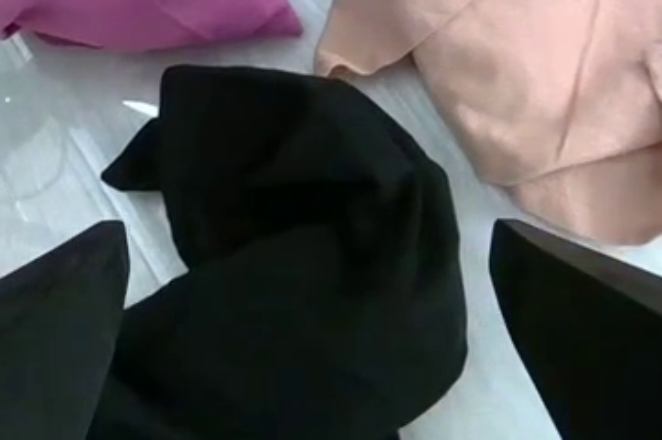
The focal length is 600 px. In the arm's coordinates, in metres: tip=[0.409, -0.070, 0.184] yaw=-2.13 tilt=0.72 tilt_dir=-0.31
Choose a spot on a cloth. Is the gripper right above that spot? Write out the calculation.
Cloth: at (301, 252)
Going straight down, the gripper lands at: (353, 301)
Offset right in the image ≈ -0.020 m
Offset up in the image ≈ 0.021 m
Image right, in the arm's axes = (cos(yaw), sin(yaw)) = (cos(-2.13), sin(-2.13)) = (-0.531, -0.848)
Image up, in the arm's axes = (-sin(yaw), cos(yaw)) = (0.848, -0.531)
Move = offset right * image right + offset up * image up = -0.020 * (-0.531, -0.848) + 0.021 * (0.848, -0.531) = (0.028, 0.006) m
New position = tip + move = (0.409, -0.070) + (0.028, 0.006) = (0.437, -0.064) m
Distance to move = sqrt(0.028^2 + 0.006^2) = 0.029 m
Lined up (within 0.02 m)? 0.029 >= 0.02, so no
